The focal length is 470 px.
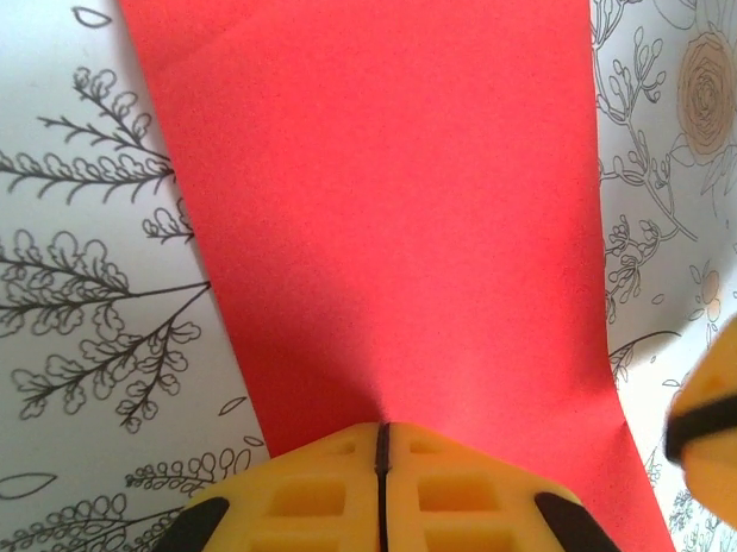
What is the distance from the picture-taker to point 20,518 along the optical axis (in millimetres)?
64

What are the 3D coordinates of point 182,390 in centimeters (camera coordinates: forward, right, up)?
(7.4, -3.0, -1.8)

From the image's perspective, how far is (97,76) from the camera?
2.49 inches

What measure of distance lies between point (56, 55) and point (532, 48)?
9.3cm

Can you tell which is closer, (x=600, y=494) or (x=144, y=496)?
(x=144, y=496)

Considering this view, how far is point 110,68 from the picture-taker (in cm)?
6.4

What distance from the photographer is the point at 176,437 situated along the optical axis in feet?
0.242

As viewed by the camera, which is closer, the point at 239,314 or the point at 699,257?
the point at 239,314

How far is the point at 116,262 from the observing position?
6.7 centimetres

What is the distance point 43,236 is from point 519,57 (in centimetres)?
9.8

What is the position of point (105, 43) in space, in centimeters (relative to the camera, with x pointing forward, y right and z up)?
(6.3, -3.6, 3.2)

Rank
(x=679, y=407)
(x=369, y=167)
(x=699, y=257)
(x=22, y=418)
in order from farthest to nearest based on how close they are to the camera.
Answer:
(x=699, y=257)
(x=679, y=407)
(x=369, y=167)
(x=22, y=418)

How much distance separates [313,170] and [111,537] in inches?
2.61

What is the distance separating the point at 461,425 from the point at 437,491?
3.7 cm

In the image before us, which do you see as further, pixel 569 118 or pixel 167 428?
pixel 569 118

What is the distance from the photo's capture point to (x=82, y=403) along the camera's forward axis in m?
0.067

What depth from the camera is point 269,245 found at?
7.8 cm

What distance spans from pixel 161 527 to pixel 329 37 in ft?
0.282

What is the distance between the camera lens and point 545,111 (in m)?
0.109

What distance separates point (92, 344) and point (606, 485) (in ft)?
0.470

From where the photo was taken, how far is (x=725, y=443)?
0.319 feet

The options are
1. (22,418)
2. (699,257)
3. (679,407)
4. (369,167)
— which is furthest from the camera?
(699,257)

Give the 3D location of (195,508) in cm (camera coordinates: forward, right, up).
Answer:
(6.1, -2.3, -3.1)
